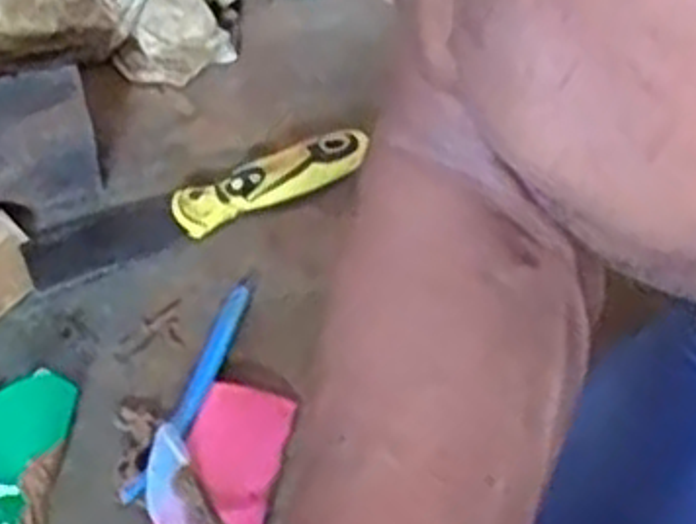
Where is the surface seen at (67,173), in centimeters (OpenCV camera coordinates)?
(-15.2, -4.8, 67.9)

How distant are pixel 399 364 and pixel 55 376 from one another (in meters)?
0.268

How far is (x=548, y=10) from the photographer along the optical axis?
0.197 m

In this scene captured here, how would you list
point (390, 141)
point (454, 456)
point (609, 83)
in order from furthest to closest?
point (390, 141) → point (454, 456) → point (609, 83)

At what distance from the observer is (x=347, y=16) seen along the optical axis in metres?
0.766

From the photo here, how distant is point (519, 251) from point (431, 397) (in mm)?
62

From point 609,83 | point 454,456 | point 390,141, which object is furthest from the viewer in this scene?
point 390,141

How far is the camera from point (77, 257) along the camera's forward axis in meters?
0.658

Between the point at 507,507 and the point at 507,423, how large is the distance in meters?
0.024

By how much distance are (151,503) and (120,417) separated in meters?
0.057

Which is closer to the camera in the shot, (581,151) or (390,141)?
(581,151)

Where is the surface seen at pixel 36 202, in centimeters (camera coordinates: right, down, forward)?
(-16.8, -3.2, 67.8)

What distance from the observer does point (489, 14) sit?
0.208m

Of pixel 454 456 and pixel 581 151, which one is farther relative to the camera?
pixel 454 456

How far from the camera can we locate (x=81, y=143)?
67.7cm

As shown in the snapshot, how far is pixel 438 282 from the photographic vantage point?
38.5 centimetres

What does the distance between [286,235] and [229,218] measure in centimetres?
3.2

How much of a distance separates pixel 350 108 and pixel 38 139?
0.575 feet

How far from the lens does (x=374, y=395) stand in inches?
14.27

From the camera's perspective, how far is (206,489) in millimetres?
566

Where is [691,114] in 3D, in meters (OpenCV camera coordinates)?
(0.050, -0.021, 0.191)

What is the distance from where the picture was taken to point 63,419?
58.7cm

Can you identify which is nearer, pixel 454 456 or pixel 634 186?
pixel 634 186
